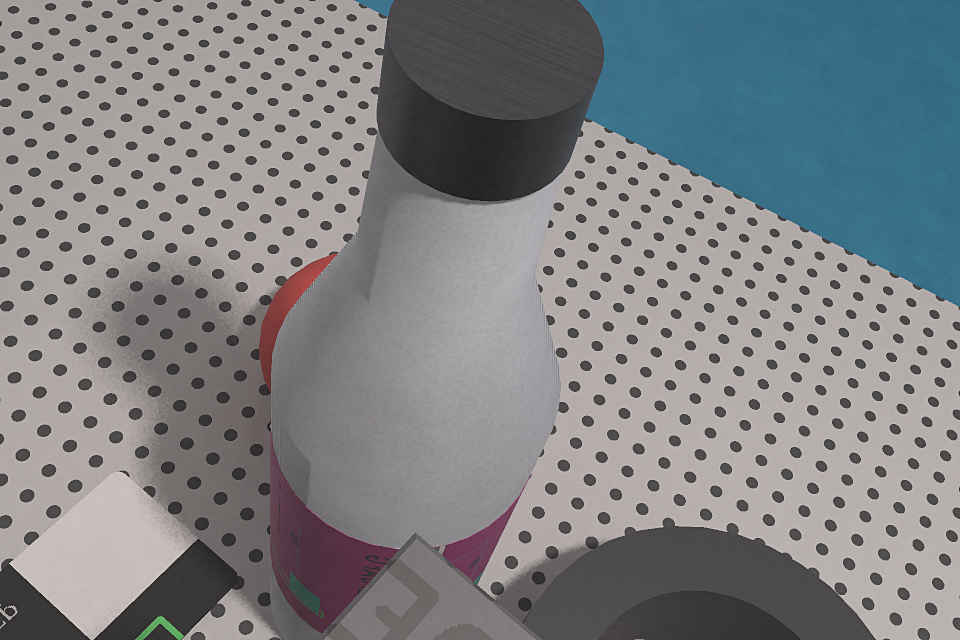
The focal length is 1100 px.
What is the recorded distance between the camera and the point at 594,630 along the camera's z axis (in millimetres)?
297

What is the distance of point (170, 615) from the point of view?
0.327 m

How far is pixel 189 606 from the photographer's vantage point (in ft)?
1.082

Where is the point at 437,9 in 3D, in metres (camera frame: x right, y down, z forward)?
(-0.006, -0.042, 0.151)

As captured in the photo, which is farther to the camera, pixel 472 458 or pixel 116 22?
pixel 116 22

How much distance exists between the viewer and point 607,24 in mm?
1638

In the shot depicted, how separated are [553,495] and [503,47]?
0.241 metres

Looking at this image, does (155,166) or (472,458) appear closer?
(472,458)

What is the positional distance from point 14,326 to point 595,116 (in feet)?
4.067

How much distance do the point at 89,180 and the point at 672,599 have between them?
0.839ft

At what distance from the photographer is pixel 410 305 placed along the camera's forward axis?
0.180 metres

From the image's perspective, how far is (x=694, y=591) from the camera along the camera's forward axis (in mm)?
308

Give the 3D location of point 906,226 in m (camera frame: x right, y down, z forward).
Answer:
(0.589, -0.129, 1.519)

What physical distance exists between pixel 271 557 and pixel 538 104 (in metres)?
0.191

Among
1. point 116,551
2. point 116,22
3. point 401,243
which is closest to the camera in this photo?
point 401,243

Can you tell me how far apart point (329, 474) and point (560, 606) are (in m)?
0.112

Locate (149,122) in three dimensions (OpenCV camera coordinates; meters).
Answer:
(-0.128, -0.076, 0.425)

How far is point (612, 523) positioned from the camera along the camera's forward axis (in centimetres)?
36.7

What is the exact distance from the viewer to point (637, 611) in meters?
0.314

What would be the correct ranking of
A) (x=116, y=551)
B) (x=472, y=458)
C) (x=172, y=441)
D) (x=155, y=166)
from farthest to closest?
(x=155, y=166) > (x=172, y=441) > (x=116, y=551) > (x=472, y=458)

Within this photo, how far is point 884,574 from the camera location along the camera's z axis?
374 millimetres

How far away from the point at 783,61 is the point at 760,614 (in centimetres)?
147.7

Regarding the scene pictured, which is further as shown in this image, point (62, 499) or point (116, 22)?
point (116, 22)
